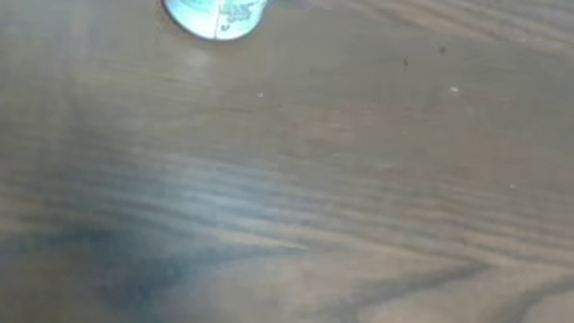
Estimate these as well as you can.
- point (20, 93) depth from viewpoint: 32.6 centimetres
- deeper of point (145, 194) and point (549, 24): point (549, 24)
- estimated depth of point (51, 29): 35.3 centimetres
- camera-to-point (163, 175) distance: 33.5 centimetres
